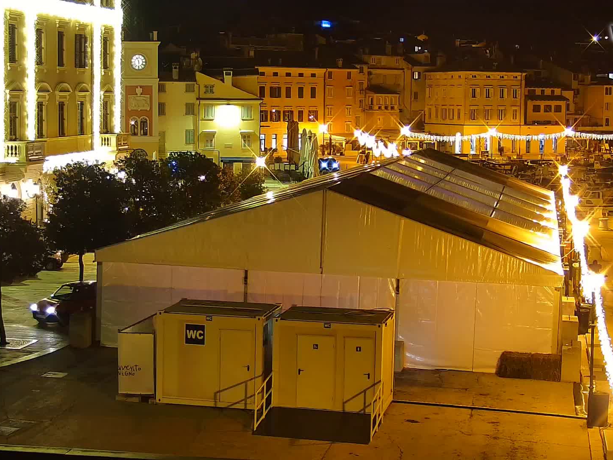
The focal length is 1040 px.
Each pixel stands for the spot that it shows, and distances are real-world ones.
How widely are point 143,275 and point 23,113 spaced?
19.7 m

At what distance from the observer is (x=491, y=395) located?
1674 cm

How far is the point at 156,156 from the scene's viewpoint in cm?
6280

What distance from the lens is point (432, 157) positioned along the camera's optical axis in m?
37.5

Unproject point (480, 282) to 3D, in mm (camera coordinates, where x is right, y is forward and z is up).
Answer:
(3011, 17959, -901)

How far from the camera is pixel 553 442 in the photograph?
1435cm

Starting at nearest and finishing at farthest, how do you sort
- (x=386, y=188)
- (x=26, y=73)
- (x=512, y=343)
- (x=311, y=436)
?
(x=311, y=436), (x=512, y=343), (x=386, y=188), (x=26, y=73)

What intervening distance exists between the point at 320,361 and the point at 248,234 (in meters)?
4.47

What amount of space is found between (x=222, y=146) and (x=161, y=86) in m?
5.51

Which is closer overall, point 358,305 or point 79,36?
point 358,305

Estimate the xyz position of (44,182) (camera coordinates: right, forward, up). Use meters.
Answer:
(-9.27, 36.99, 1.68)

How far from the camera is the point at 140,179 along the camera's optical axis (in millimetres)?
29980

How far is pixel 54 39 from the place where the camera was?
128 feet

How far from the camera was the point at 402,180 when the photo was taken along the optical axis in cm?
2557

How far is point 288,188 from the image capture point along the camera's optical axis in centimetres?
2741

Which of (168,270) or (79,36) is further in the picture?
(79,36)

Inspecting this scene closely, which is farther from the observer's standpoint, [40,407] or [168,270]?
[168,270]

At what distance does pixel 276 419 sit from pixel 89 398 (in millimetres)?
3168

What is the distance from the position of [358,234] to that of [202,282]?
303cm

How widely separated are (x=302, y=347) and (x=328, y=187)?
4.55 m

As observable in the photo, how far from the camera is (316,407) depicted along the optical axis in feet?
49.3

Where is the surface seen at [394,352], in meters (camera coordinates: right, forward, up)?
(1.51, 17.80, -2.10)

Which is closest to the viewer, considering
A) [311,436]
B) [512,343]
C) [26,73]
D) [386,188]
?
[311,436]
